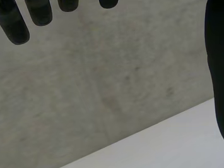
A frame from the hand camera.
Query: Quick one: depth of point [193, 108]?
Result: Maybe 73.4 cm.
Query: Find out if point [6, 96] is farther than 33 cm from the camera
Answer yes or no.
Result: Yes
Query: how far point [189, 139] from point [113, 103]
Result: About 23.6 cm, straight-line.
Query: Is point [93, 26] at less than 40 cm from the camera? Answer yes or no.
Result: No
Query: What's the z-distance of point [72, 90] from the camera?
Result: Estimated at 63.0 cm.
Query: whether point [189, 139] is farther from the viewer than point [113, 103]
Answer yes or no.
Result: No
